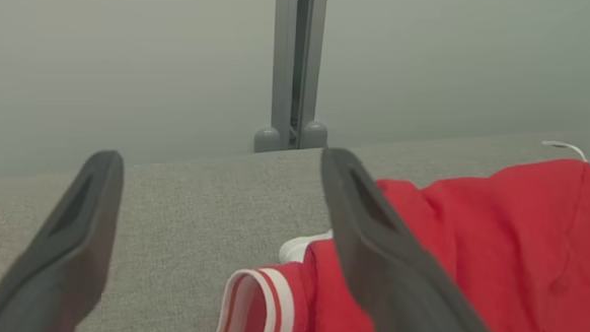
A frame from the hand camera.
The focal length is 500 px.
> Could you estimate how much farther the spot at pixel (233, 135) is from the camera than the spot at pixel (199, 284)? No need to be exact. Don't use digits.
forty-four centimetres
> Could you estimate how much farther the spot at pixel (154, 126) is from the camera than the spot at pixel (432, 200)? No need to be exact. Don't use digits.
forty-two centimetres
> Could you estimate how much farther the spot at pixel (371, 156) is from the camera than the spot at pixel (231, 229)? No need to be exact. Don't use digits.
twelve centimetres
> What is the depth value of the spot at pixel (503, 51)? No need to be exact. Don't use digits.
seventy-nine centimetres
> Using depth, how far is the spot at pixel (371, 156) from the spot at pixel (154, 126)? No need to be exact. Don't use digits.
thirty-seven centimetres
